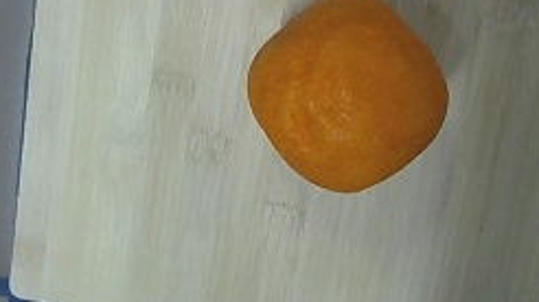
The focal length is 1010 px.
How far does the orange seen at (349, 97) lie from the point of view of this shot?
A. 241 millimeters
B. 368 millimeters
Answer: B.
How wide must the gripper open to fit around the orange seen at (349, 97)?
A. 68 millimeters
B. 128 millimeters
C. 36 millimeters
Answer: A.
